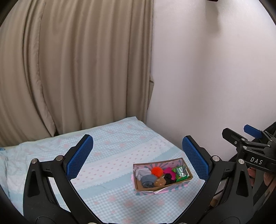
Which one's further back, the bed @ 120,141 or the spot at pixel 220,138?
the bed @ 120,141
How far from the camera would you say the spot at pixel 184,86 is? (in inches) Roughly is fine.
31 in
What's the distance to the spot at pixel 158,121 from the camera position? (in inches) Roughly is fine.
45 in
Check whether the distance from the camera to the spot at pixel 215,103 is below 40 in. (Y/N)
Y
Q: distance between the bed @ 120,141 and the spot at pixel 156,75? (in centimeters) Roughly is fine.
73 cm
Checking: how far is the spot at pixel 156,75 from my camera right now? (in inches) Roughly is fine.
41 in
